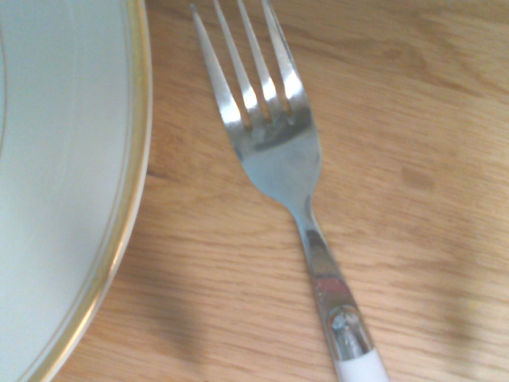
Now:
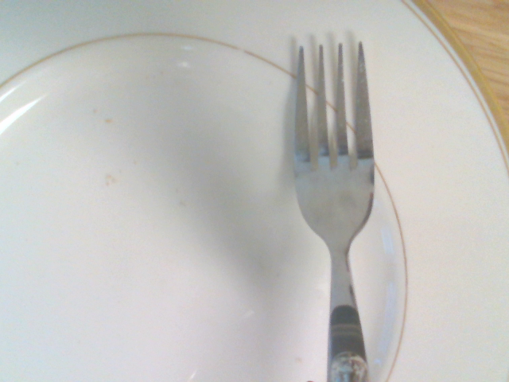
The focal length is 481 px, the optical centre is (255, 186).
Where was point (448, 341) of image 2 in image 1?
[49, 133]
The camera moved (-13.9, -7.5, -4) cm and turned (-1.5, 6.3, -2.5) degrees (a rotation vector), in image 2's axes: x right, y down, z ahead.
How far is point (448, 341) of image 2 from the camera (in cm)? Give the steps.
Same point in image 1: (49, 133)
Lens distortion: small
Corrected for the turn = (49, 133) rotated by (1.5, -6.3, 2.5) degrees = (-15, 106)
Disparity in x = -15 - 448 = -463 px
Pixels from centre = -15 - 255 = -270 px
Depth = (focal length · move right - pixels from centre · move ahead) / disparity = (481 · (-13.9) - (-270) · (-4)) / (-463) = (-6685.9 - 1080) / (-463) = -7765.9 / (-463) = 16.8 cm
